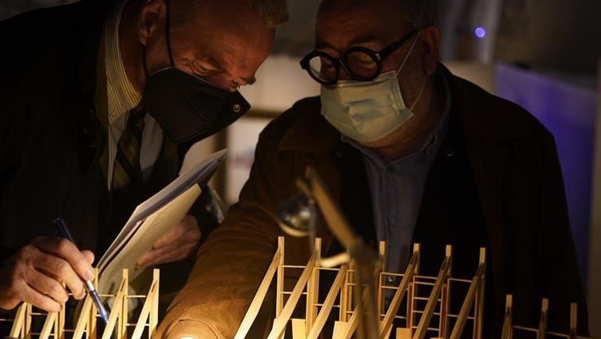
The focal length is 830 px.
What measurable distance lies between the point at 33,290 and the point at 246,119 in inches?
186

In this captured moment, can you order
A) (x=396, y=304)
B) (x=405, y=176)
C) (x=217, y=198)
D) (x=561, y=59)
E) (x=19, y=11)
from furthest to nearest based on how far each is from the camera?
1. (x=561, y=59)
2. (x=19, y=11)
3. (x=217, y=198)
4. (x=405, y=176)
5. (x=396, y=304)

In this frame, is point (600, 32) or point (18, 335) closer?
point (18, 335)

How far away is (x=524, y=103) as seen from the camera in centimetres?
616

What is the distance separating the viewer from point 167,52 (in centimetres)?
168

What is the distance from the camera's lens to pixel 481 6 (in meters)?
8.13

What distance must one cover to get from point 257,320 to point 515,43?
747cm

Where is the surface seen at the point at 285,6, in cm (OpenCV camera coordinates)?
(-3, -33, 167)

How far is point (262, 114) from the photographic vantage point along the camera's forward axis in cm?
602

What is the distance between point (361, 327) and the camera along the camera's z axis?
2.36 feet

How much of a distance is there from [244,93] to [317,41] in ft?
13.7

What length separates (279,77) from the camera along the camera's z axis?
6.00 meters

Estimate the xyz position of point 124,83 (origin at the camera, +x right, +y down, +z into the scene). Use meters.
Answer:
(-0.38, -0.19, 1.76)

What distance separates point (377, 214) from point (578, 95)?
18.1 feet

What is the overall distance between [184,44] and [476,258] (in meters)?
0.73

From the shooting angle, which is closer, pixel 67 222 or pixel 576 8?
pixel 67 222

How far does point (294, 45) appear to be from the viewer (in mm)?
7655

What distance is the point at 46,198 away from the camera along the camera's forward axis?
63.9 inches

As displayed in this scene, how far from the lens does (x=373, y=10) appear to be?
1.63 meters

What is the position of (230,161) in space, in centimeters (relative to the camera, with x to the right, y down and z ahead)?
(-52, -6, 611)

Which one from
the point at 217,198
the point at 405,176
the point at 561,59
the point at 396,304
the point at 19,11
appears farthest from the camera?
the point at 561,59

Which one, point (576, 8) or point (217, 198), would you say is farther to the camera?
point (576, 8)

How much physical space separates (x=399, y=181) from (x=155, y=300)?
69 cm
